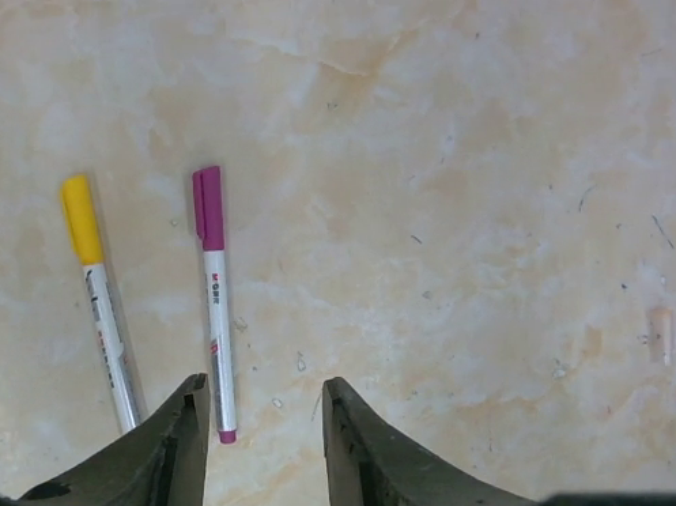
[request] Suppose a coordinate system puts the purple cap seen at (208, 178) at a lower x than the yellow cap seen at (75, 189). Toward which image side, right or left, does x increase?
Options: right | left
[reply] left
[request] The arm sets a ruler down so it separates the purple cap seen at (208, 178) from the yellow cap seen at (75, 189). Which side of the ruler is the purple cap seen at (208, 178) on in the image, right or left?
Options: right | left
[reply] right
